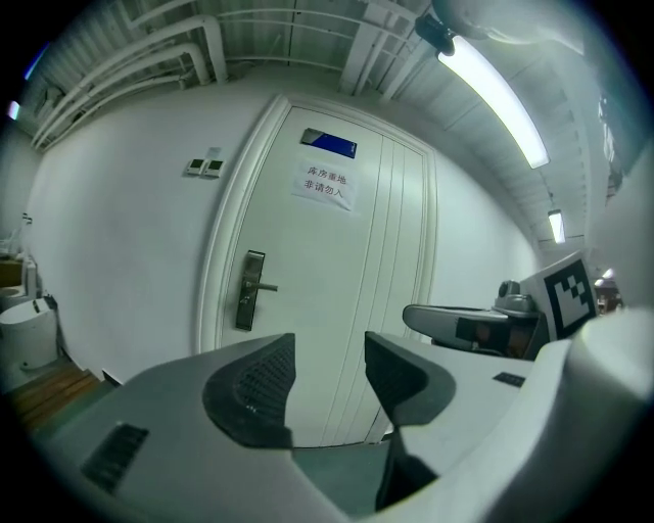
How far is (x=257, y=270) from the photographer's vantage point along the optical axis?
23.04 inches

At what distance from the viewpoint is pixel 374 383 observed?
0.08 metres

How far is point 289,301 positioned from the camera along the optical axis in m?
0.61

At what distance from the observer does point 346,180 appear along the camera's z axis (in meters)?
0.70

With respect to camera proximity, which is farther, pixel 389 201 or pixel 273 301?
pixel 389 201

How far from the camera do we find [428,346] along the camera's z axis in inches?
2.58

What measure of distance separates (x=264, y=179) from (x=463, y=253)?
1.25 metres

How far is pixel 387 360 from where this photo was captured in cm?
6.9

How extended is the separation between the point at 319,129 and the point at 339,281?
81.3 cm

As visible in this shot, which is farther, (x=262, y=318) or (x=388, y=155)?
(x=388, y=155)

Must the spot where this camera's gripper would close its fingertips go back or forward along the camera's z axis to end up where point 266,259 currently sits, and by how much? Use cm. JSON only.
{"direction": "forward", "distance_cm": 49.4}

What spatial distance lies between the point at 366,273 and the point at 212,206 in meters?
0.75

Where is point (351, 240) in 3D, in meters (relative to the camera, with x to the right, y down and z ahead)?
(0.095, -0.085, 0.688)

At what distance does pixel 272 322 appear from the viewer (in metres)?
0.59

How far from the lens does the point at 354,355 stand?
655mm

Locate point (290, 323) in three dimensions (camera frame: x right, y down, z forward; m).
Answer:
(-0.164, 0.269, 0.607)

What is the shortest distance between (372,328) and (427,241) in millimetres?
558

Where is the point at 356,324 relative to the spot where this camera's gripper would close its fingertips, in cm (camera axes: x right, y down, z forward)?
(11.1, 24.4, 55.8)

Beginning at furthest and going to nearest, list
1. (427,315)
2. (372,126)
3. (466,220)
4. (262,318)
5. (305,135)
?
(466,220) > (372,126) > (305,135) > (262,318) > (427,315)

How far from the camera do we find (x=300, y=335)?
612 millimetres

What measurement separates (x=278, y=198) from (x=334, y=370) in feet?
2.70

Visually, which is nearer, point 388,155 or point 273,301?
point 273,301

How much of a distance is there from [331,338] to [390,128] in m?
1.27

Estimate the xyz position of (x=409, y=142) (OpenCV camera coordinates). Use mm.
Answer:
(526, -779, 813)

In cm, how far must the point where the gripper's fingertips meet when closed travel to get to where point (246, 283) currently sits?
53.8

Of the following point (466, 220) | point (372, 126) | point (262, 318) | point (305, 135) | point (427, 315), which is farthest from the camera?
point (466, 220)

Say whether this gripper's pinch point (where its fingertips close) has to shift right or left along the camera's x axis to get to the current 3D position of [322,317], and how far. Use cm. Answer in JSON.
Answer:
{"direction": "left", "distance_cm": 4.1}
